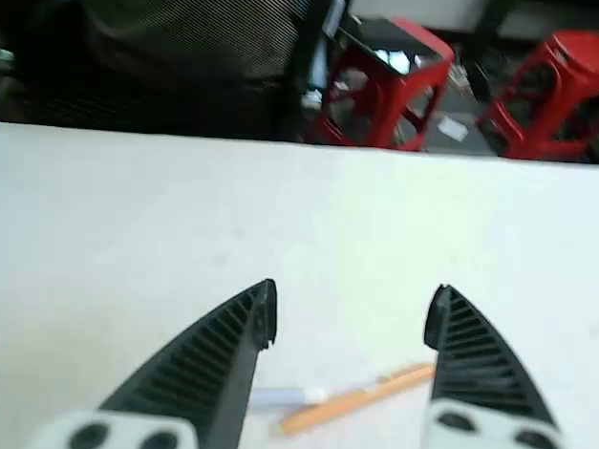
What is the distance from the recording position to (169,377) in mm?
90

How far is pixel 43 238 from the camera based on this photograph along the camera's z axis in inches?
14.41

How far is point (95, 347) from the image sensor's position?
0.316m

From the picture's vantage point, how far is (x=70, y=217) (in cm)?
38.3

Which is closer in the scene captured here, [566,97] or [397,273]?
[397,273]

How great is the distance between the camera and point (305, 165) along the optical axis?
460 millimetres

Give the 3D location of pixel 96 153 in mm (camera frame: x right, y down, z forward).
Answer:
(-201, -70, 433)

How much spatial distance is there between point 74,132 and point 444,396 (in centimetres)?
46.1

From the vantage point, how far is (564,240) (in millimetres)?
442

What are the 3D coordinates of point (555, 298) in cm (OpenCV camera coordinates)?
(23.7, 6.9, 39.5)

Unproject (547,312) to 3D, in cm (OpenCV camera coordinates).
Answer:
(22.4, 8.0, 38.5)

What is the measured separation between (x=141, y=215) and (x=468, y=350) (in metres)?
0.348

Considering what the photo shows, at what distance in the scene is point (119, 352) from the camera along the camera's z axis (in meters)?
0.316

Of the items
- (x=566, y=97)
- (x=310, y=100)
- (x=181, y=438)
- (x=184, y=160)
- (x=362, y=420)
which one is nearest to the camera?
(x=181, y=438)

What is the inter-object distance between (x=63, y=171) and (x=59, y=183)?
0.62 inches

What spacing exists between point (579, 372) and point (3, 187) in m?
0.522

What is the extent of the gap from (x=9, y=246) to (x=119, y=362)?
142mm

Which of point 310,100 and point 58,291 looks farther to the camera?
point 310,100

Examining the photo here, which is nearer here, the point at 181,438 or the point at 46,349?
the point at 181,438

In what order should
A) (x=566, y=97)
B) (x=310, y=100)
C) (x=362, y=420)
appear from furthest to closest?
(x=566, y=97)
(x=310, y=100)
(x=362, y=420)

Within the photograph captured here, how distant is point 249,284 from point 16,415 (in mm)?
179

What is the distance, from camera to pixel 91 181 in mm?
409

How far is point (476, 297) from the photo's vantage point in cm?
38.5
